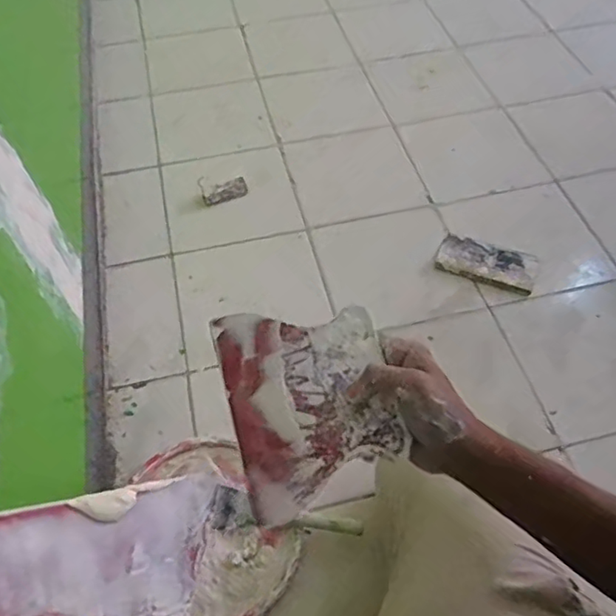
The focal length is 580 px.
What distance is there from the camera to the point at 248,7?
1.856 metres

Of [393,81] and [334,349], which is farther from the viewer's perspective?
[393,81]

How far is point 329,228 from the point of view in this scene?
1283mm

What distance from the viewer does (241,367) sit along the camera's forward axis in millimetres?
481

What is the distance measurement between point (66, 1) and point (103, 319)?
1.076 m

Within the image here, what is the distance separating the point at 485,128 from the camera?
4.694 ft

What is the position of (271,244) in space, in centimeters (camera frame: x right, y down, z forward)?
(-7.9, -13.8, 125.9)

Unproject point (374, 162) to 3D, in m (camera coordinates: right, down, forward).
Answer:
(0.176, -0.387, 1.548)

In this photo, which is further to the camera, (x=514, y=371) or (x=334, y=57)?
(x=334, y=57)

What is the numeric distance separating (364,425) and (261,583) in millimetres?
510

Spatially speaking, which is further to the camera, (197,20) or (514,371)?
(197,20)

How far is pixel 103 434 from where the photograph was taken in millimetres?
1004

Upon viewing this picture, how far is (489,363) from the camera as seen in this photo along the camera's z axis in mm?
1056

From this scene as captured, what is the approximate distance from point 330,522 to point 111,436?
407 millimetres

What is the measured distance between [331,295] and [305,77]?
0.674 metres

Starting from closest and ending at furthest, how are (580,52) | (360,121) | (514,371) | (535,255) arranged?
(514,371)
(535,255)
(360,121)
(580,52)

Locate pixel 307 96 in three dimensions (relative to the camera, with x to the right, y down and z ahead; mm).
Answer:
(-1, -562, 1549)

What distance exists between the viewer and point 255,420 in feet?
1.542

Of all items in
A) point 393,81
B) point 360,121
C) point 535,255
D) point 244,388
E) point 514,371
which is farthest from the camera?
point 393,81

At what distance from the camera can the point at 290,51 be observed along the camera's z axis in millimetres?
1647

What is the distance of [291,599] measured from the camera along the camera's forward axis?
843 mm

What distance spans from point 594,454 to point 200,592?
26.28 inches

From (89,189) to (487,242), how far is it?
3.067ft
